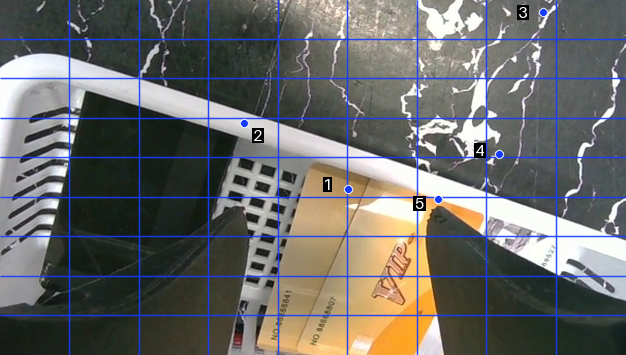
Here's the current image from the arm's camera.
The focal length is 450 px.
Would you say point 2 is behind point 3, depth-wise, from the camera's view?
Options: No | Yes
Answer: No
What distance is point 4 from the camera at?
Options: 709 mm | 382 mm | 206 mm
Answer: 206 mm
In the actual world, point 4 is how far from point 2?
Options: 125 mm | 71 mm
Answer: 125 mm
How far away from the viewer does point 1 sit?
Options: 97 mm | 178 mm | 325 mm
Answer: 178 mm
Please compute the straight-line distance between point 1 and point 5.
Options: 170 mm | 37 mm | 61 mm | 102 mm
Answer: 37 mm
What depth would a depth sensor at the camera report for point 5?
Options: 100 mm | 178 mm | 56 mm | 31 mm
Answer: 178 mm
